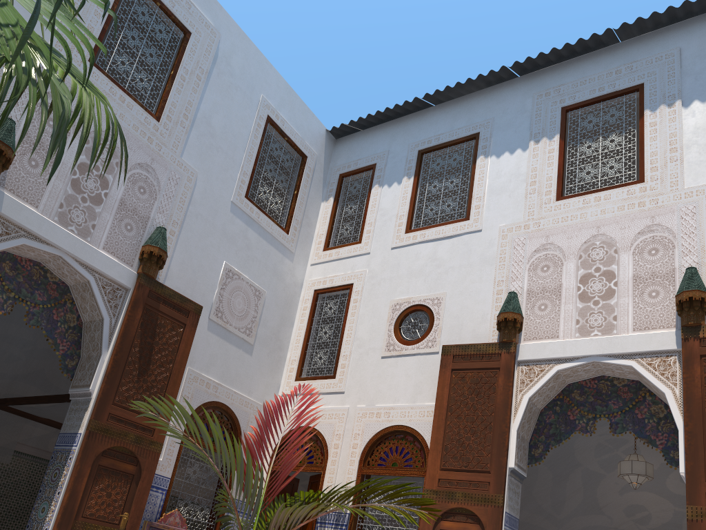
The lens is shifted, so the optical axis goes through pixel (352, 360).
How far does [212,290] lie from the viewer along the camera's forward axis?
16.7ft

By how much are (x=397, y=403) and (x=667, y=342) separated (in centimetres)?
200

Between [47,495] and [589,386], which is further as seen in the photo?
[589,386]

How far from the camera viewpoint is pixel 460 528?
411 cm

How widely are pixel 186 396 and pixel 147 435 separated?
543mm

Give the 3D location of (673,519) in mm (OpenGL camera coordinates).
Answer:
(2936, -1461, -5536)

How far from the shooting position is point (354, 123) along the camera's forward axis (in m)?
6.52

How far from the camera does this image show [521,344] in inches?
176

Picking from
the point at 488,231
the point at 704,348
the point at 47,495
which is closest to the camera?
the point at 704,348

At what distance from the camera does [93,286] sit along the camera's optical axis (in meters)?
4.19

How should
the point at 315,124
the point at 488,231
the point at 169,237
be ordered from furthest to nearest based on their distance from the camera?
the point at 315,124
the point at 488,231
the point at 169,237

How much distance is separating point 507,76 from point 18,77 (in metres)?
4.62

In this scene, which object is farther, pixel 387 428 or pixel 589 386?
pixel 387 428

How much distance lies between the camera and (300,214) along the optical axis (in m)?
6.14

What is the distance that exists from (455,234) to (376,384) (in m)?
1.48

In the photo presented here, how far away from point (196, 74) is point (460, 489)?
158 inches

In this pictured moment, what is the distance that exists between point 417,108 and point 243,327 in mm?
3015

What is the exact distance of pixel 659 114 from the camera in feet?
15.1

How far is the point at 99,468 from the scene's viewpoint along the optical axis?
4048 millimetres

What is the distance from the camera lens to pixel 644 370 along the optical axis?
3.92 m

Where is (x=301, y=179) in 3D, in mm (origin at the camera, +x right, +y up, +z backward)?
(-528, 1856, -6207)

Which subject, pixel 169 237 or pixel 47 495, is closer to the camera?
pixel 47 495

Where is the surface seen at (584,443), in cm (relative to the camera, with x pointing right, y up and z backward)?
(239, -86, -625)
